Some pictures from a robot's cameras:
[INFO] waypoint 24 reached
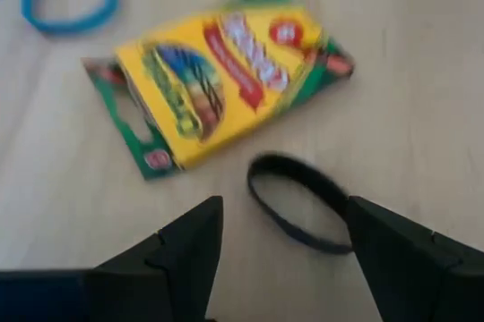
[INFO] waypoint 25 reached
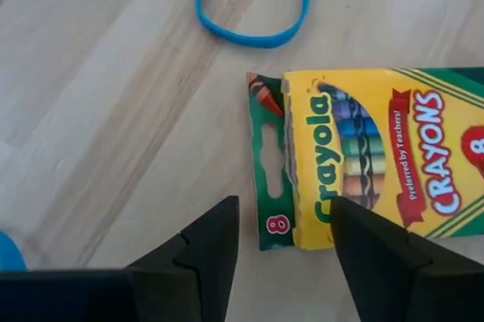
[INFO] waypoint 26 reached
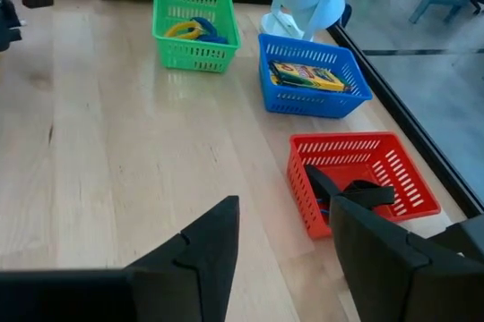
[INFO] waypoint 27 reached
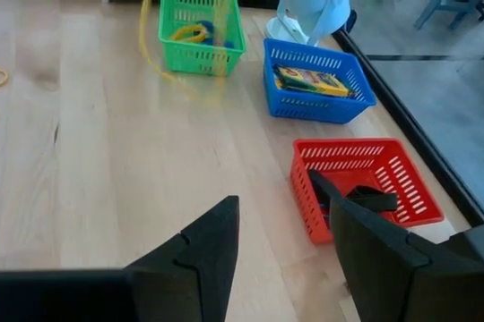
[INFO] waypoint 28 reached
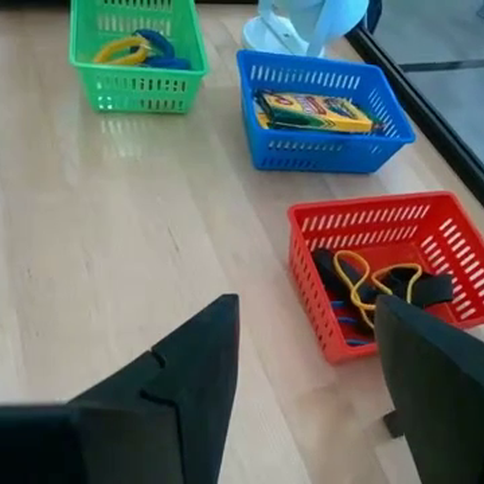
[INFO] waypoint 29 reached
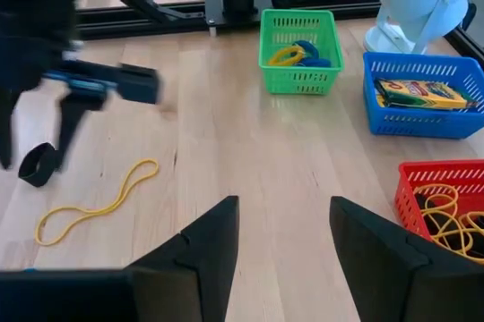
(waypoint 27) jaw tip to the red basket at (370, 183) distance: 0.311 m
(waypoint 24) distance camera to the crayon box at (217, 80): 0.139 m
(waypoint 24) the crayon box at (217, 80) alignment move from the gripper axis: Left: 0.032 m and up: 0.042 m
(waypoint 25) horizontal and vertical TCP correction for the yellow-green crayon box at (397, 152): Right: 0.045 m and up: 0.017 m
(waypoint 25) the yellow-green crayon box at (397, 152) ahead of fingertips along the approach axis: 0.016 m
